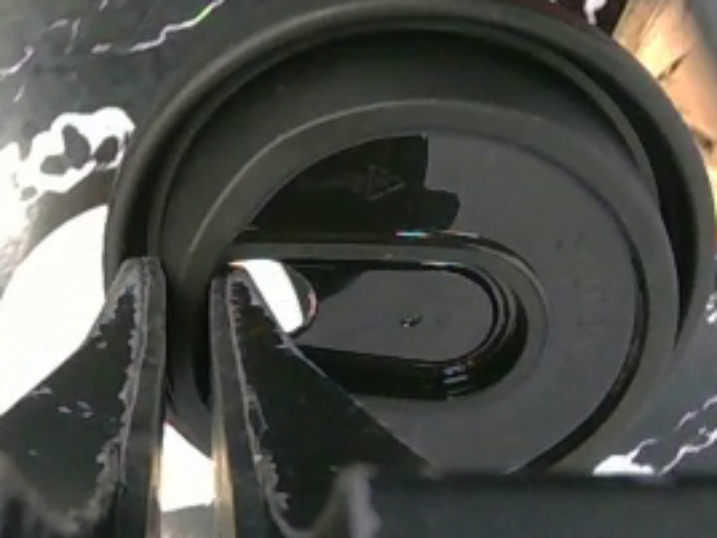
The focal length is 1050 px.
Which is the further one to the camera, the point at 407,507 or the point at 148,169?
the point at 148,169

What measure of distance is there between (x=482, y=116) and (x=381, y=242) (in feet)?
0.07

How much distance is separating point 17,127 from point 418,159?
26.2 cm

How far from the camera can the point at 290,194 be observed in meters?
0.14

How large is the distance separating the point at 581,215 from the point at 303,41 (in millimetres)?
42

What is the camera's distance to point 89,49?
362mm

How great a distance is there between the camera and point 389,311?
149mm

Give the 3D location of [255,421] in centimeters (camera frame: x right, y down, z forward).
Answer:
(-0.9, 1.3, 9.1)

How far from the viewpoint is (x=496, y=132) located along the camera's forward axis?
132 mm

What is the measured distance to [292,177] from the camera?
0.447 ft

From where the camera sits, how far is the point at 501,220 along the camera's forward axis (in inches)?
5.52

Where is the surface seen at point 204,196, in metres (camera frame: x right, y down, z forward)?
(-0.020, -0.009, 0.135)

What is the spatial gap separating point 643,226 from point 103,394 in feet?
0.25

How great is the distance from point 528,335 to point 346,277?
2.6 centimetres

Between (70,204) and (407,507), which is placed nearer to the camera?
(407,507)

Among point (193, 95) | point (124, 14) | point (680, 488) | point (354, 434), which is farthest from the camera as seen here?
point (124, 14)

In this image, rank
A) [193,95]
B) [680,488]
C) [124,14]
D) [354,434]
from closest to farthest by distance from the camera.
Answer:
[680,488]
[354,434]
[193,95]
[124,14]

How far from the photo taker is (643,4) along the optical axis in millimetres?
358

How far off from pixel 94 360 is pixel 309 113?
1.73 inches

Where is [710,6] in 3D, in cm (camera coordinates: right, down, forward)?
(2.5, -1.9, 7.8)

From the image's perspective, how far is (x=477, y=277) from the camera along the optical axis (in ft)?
0.48

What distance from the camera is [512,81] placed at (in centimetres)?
13.5
